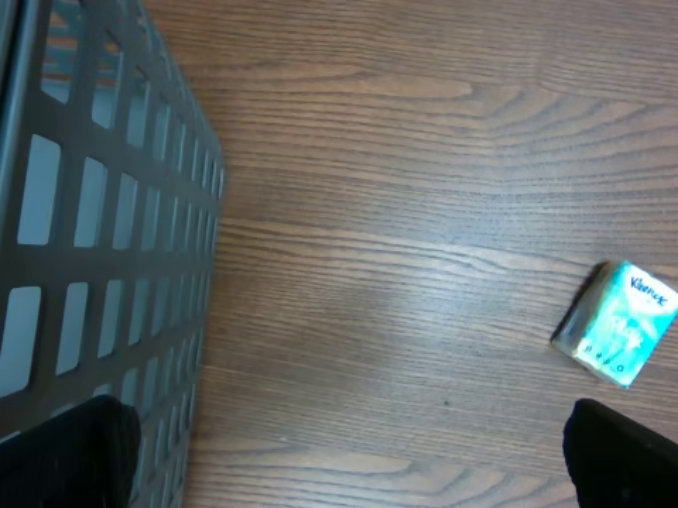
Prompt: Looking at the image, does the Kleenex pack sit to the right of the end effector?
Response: Yes.

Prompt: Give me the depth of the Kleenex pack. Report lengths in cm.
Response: 30.6 centimeters.

